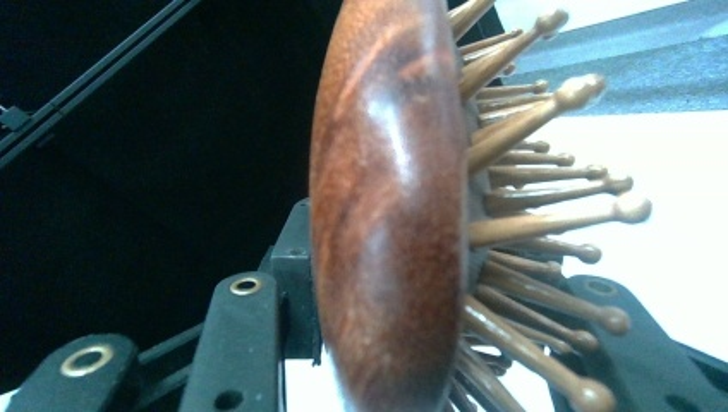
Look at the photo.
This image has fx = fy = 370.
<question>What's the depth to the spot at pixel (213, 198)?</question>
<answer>114.9 cm</answer>
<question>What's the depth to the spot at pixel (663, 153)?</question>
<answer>33.9 cm</answer>
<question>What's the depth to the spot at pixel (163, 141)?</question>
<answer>102.5 cm</answer>
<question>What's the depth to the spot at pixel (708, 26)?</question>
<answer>118.3 cm</answer>
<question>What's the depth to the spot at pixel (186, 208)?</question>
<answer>111.2 cm</answer>
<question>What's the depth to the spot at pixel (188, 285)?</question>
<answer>116.7 cm</answer>
